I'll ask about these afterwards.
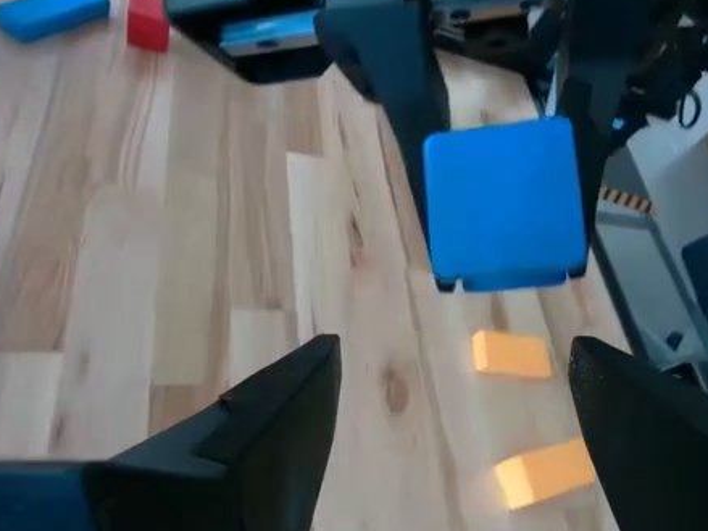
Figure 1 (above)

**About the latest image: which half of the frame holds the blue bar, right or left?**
left

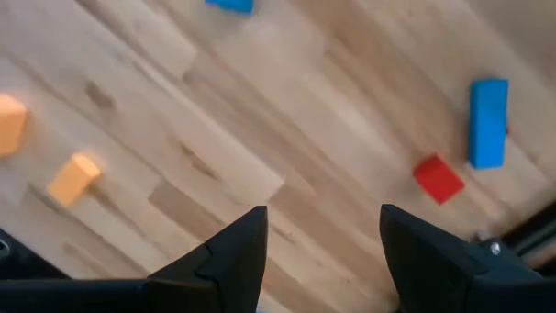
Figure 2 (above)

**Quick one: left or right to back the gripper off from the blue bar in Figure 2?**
left

